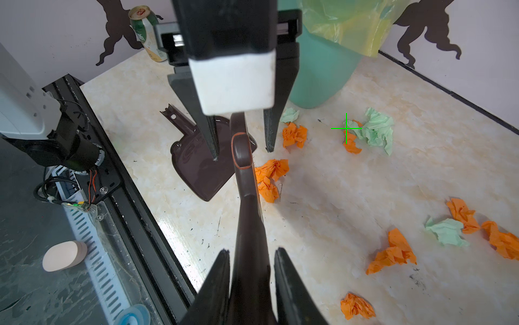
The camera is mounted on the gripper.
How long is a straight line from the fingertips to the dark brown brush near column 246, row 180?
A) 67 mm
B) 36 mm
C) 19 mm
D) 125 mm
A

